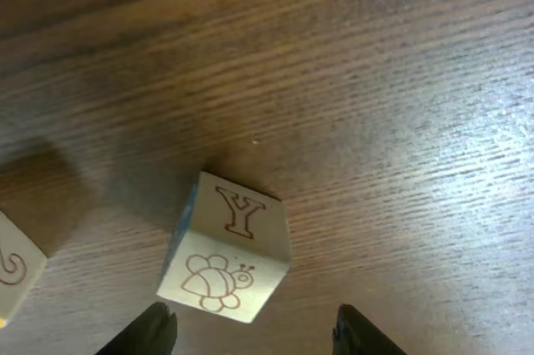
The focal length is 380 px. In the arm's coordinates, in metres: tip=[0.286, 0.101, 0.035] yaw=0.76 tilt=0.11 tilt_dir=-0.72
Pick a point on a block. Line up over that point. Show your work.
Block: pixel (225, 250)
Spot straight below the gripper: (250, 277)
Offset right in the image ≈ -0.006 m
Offset up in the image ≈ 0.010 m
Image right, in the arm's axes = (cos(yaw), sin(yaw)) = (cos(0.76), sin(0.76)) = (0.725, 0.689)
Image up, in the arm's axes = (-sin(yaw), cos(yaw)) = (-0.689, 0.725)
Move = offset right × image right + offset up × image up = -0.006 × (0.725, 0.689) + 0.010 × (-0.689, 0.725) = (-0.011, 0.003) m
New position = tip + move = (0.286, 0.101) + (-0.011, 0.003) = (0.275, 0.104) m
Distance to move = √((-0.011)² + 0.003²) = 0.011 m
Lined up before the move (within 0.02 m)? 0.011 < 0.02, so yes
